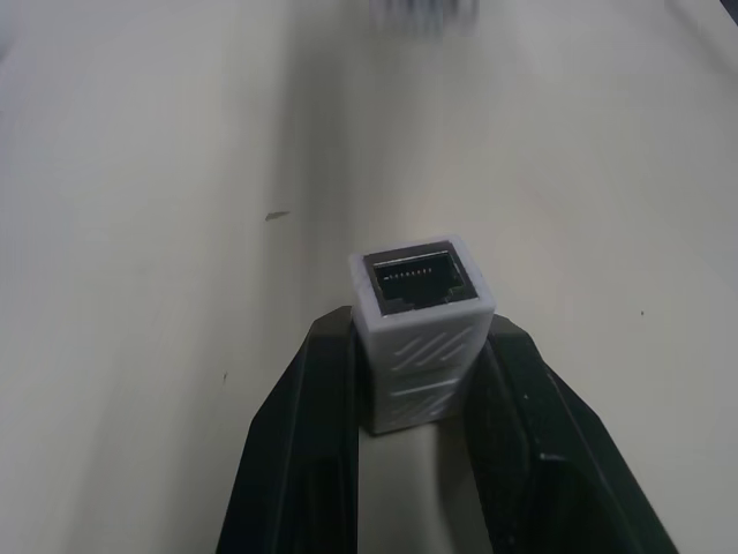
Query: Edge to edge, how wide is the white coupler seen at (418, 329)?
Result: Probably around 21 mm.
